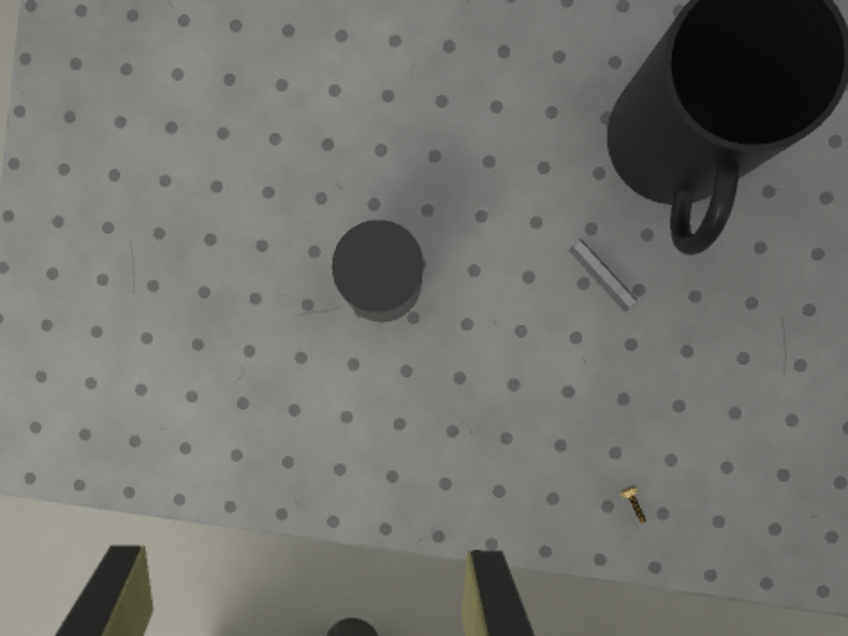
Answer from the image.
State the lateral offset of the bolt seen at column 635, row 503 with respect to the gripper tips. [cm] 16.4 cm right to line up with the bolt seen at column 635, row 503.
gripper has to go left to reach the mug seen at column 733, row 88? No
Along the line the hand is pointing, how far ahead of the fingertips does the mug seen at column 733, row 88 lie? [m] Estimated 0.340 m.
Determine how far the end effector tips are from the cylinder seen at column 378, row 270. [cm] About 25.7 cm.
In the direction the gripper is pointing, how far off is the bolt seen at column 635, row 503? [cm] That'd be 24.9 cm.
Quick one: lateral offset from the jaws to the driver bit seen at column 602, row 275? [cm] Something like 14.4 cm right.
